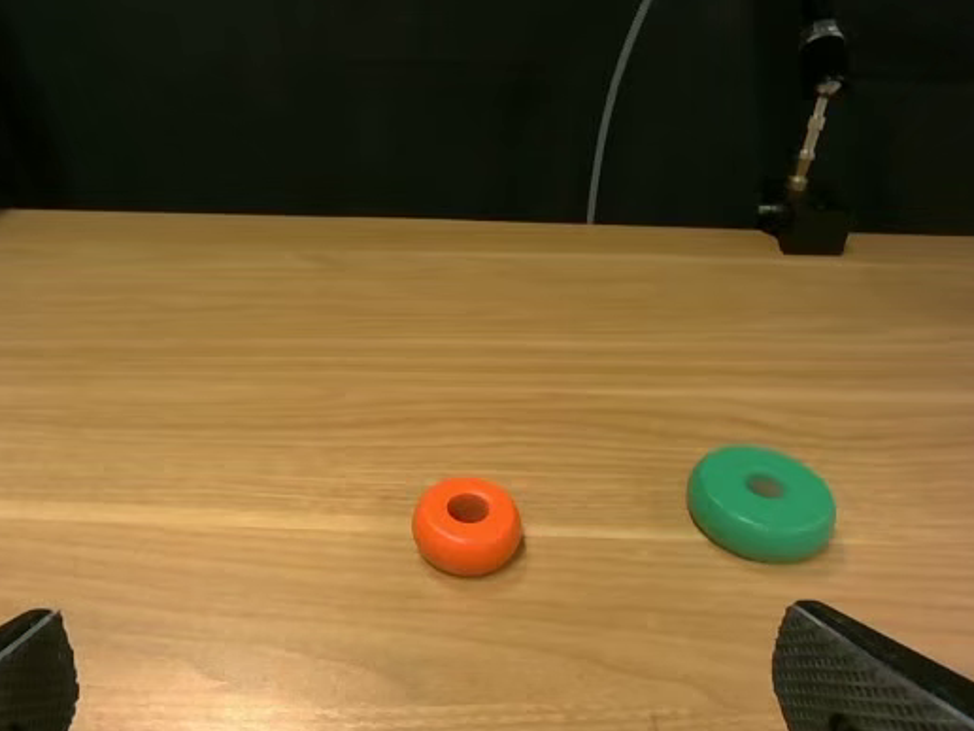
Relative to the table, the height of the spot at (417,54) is 11.2 cm.
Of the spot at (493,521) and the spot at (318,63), the spot at (493,521) is lower.
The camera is 22.3 cm above the table.
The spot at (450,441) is 0.0 cm above the table.
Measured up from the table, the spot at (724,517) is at 1.5 cm.
